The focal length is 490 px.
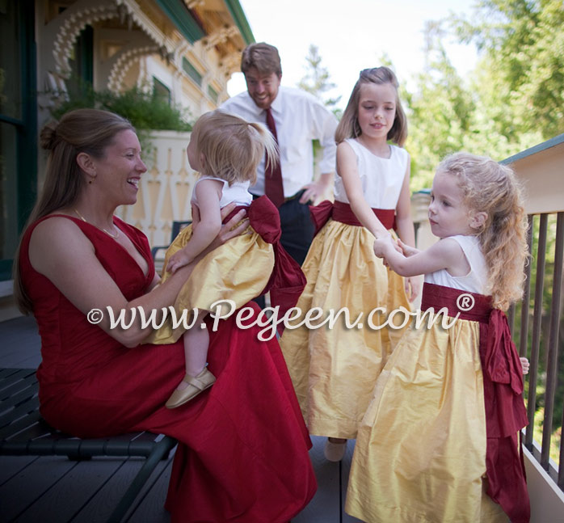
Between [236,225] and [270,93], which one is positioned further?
[270,93]

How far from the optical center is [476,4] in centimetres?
1452

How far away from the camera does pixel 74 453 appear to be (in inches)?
50.4

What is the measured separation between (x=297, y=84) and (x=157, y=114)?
36.2m

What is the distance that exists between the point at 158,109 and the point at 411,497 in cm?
433

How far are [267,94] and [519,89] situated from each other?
40.8 ft

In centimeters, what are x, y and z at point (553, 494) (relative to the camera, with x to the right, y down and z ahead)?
(81, 69, 145)

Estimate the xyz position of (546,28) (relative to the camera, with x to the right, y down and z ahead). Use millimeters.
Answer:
(6633, -5833, 12195)

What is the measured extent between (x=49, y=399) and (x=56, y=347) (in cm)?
15

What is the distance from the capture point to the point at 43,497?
178cm

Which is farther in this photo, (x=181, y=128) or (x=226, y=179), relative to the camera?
(x=181, y=128)

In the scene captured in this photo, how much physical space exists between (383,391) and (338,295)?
0.55m

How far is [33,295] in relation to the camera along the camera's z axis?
1.48m

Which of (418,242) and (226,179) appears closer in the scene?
(226,179)

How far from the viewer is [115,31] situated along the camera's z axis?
5.13 meters

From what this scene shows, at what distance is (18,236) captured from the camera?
13.3ft

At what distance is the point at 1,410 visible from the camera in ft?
5.02

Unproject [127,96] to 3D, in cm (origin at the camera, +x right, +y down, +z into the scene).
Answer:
(-146, -155, 459)

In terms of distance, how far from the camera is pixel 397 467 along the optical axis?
1468 mm

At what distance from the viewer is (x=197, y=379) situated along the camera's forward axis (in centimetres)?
144

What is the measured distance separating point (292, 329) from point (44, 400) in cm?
100

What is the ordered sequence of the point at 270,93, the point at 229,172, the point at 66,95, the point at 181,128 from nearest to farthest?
the point at 229,172 → the point at 270,93 → the point at 66,95 → the point at 181,128

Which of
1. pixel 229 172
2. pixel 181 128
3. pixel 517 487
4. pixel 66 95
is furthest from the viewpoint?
pixel 181 128
